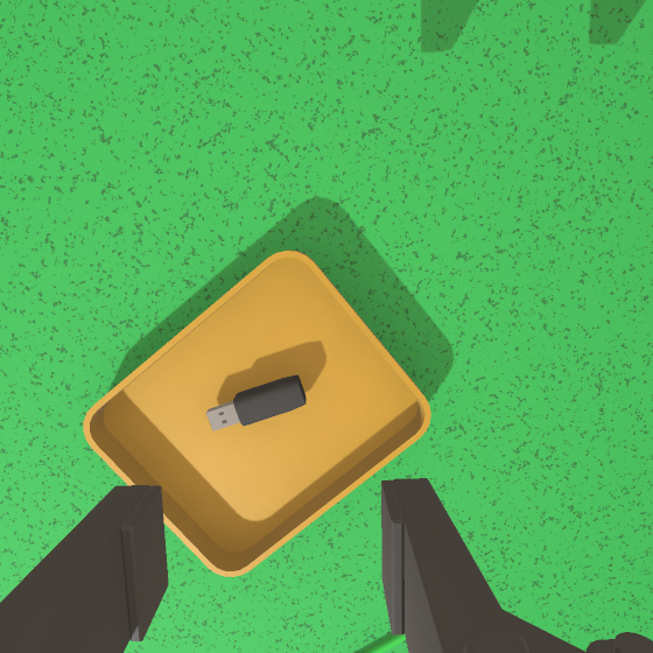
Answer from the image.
How far should the hand move laterally to line up with the tray at <273, 460>?
Answer: 0.011 metres left.
Is the plug at <259, 404> located on the left relative to the gripper in this image?
[A] Yes
[B] No
Answer: A
From the wrist cam's point of view, where is point <441, 55> relative to the gripper's aim, horizontally and vertically?
[A] 0.055 metres right and 0.131 metres down
[B] 0.055 metres left and 0.131 metres down
[C] 0.055 metres right and 0.131 metres up
[D] 0.055 metres left and 0.131 metres up
Answer: C
What lateral offset separates point <590, 92> from the gripper's fingertips?
[A] 0.113 metres right
[B] 0.113 metres left
Answer: A
In 3D, how far are the fingertips from point <294, 362>?
[A] 0.010 metres
[B] 0.021 metres
[C] 0.103 metres
[D] 0.047 metres
Answer: C
